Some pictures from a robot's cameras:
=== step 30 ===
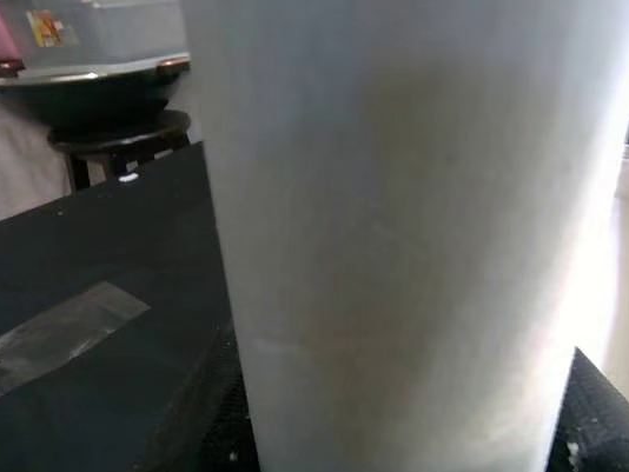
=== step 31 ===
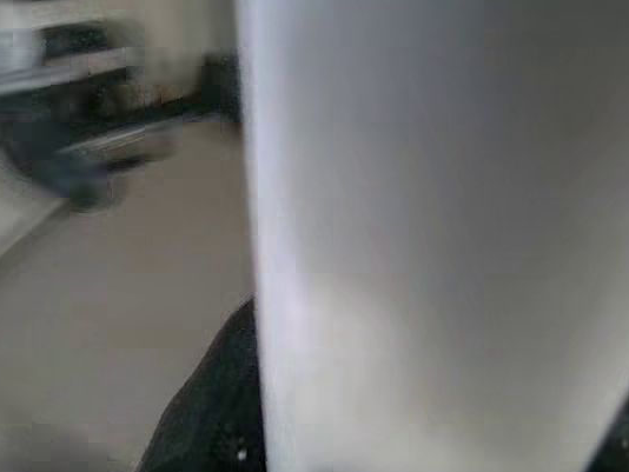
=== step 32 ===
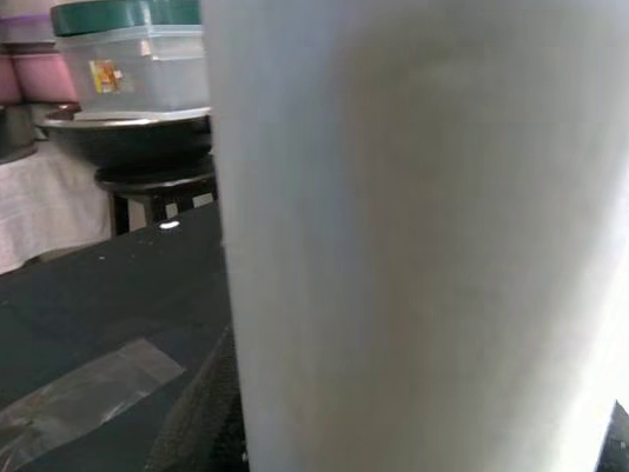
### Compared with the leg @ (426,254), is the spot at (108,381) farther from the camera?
Yes.

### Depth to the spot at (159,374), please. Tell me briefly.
31.2 centimeters, roughly.

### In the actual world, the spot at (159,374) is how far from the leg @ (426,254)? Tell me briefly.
Straight line: 29.7 centimeters.

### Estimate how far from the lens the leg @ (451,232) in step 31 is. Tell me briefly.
Roughly 4.6 centimeters.

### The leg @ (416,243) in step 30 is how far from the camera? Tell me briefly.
5.1 centimeters or so.

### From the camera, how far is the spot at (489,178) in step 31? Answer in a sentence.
The spot at (489,178) in step 31 sits about 4.3 centimeters away.

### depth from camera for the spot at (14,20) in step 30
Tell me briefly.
Somewhere near 83.1 centimeters.

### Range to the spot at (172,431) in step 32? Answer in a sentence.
I'd estimate 6.6 centimeters.

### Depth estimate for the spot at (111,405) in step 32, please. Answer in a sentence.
I'd say 28.8 centimeters.

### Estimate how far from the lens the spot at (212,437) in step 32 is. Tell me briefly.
Looks like 6.5 centimeters.

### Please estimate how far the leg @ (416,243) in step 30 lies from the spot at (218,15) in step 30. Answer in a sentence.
That's roughly 3.0 centimeters.

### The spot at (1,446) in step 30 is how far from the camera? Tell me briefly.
Roughly 22.9 centimeters.

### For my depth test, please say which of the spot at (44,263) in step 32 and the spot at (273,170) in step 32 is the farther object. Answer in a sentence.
The spot at (44,263) in step 32, it's more distant.

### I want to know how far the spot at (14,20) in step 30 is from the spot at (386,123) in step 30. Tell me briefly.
Best guess: 99.9 centimeters.

